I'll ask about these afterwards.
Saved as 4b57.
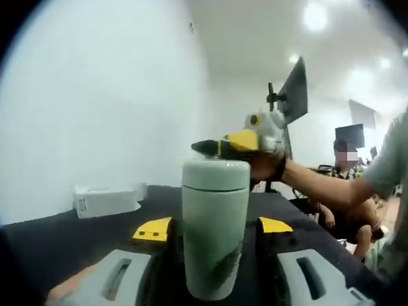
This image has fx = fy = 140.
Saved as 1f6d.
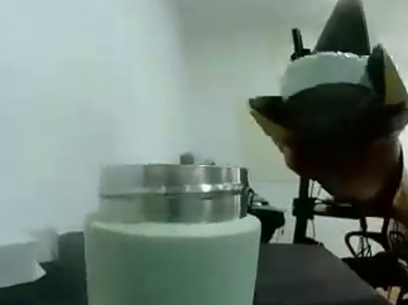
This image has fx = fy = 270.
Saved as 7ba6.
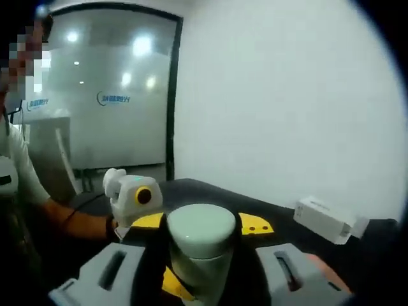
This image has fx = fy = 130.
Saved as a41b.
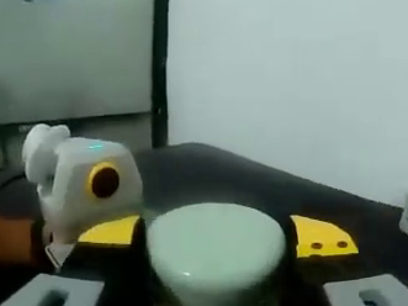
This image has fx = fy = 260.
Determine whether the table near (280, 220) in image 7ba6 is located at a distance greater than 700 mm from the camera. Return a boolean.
False
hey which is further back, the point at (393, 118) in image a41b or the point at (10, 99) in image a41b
The point at (10, 99) in image a41b.
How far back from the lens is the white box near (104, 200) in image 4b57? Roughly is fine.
284 mm.
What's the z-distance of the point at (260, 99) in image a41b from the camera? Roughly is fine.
606 mm.
